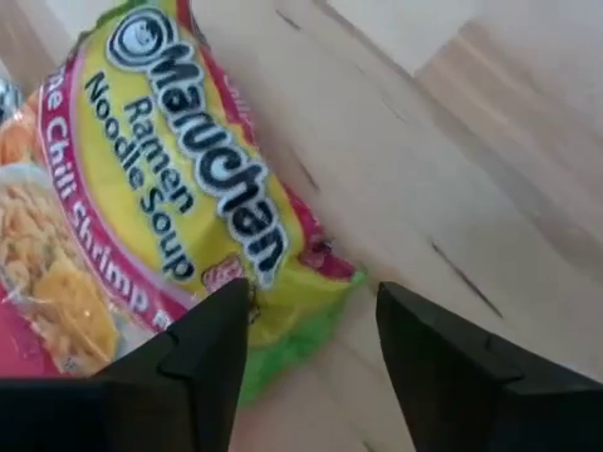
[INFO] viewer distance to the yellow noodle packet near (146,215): 11.6 cm
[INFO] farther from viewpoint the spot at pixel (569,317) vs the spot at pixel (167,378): the spot at pixel (569,317)
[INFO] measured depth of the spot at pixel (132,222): 11.7 cm
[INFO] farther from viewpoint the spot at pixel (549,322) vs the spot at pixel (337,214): the spot at pixel (337,214)
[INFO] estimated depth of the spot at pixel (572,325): 11.1 cm
